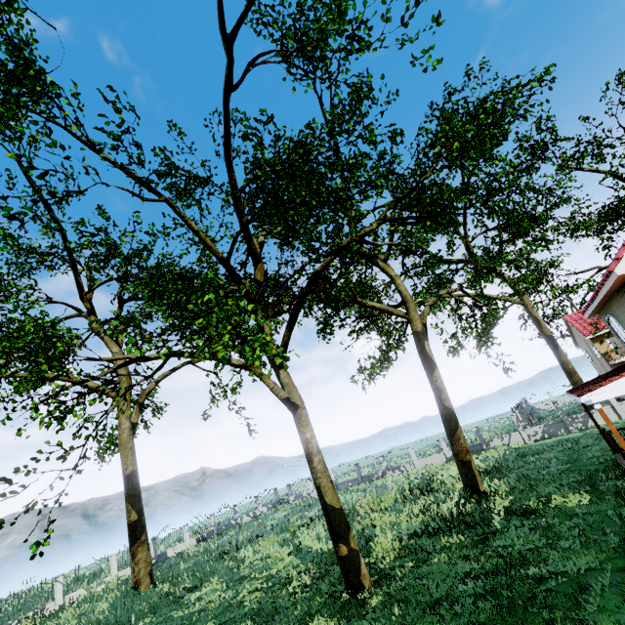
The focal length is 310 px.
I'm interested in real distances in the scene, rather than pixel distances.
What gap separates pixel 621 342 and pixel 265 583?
1961cm

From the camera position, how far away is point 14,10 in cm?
866

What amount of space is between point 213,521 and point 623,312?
35617 mm

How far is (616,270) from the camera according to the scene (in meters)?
9.78

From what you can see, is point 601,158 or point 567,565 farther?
point 601,158

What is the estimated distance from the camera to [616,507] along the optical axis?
31.0 ft

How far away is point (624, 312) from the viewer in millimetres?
12625

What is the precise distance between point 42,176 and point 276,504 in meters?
40.7

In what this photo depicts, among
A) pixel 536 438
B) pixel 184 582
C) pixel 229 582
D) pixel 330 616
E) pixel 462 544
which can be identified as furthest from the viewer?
pixel 536 438

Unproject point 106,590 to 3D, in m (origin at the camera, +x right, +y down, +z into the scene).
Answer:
(-13.90, 18.78, 21.12)

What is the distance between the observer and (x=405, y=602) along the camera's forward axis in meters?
8.24

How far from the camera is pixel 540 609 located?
623 cm

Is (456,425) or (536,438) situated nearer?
(456,425)

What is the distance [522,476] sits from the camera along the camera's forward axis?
15914 millimetres

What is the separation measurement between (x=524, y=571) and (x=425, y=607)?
252cm

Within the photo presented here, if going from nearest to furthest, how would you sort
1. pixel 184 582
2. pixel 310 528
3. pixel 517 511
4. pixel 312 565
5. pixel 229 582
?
pixel 517 511 < pixel 312 565 < pixel 229 582 < pixel 184 582 < pixel 310 528

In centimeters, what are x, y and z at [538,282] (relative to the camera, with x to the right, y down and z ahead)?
(1682, -222, 2325)

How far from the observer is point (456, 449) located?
51.1 ft

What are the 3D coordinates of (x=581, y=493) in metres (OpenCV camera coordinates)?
(9.79, 6.59, 11.37)

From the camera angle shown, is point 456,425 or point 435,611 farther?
point 456,425

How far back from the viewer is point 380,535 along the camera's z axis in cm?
1341

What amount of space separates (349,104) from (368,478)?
32440 mm

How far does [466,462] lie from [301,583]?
9.13 metres
